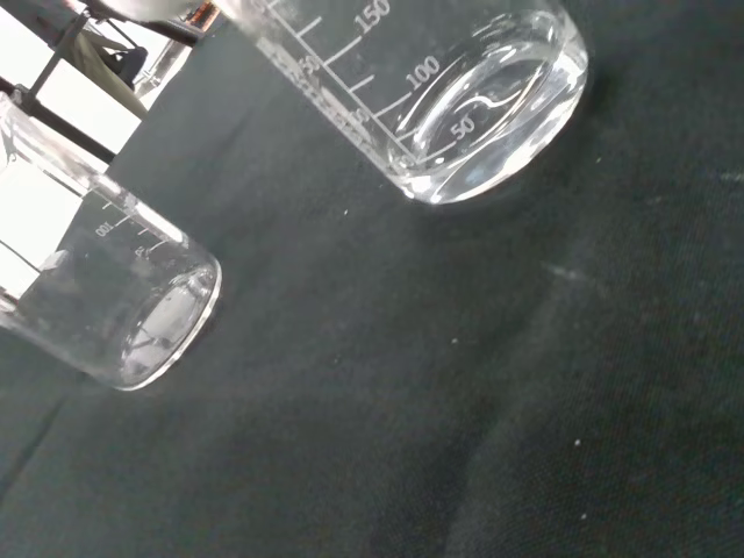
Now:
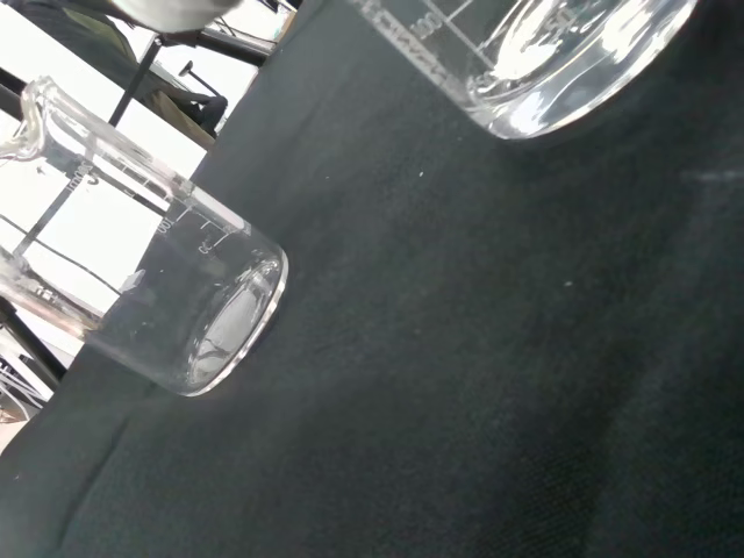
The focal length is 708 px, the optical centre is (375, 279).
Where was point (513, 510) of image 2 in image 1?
[399, 517]
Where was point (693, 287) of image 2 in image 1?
[536, 360]
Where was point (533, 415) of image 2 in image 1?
[419, 444]
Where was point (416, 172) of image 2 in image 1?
[341, 209]
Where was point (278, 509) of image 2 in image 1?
[211, 502]
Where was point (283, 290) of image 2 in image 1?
[217, 298]
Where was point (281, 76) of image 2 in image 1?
[215, 65]
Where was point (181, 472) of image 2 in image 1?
[118, 461]
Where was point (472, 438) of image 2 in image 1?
[373, 458]
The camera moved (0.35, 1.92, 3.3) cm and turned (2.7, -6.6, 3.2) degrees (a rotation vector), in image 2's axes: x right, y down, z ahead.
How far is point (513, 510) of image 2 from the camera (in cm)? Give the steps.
Match in image 1: (399, 517)
Lens distortion: small
Without the rotation = (399, 517) rotated by (-2.7, 6.6, -3.2) degrees = (497, 554)
Shift in y = 554 - 510 = 44 px
Pixels from centre = 554 - 279 = 275 px
Depth = (focal length * move down - pixels from centre * move ahead) / shift = (708 * 1.92 - 275 * 3.3) / 44 = (1359.36 - 907.5) / 44 = 451.86 / 44 = 10.3 cm
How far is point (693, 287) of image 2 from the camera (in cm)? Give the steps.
Match in image 1: (536, 360)
Lens distortion: small
Without the rotation = (536, 360) rotated by (-2.7, 6.6, -3.2) degrees = (631, 386)
Shift in y = 386 - 287 = 99 px
Pixels from centre = 386 - 279 = 107 px
Depth = (focal length * move down - pixels from centre * move ahead) / shift = (708 * 1.92 - 107 * 3.3) / 99 = (1359.36 - 353.1) / 99 = 1006.26 / 99 = 10.2 cm
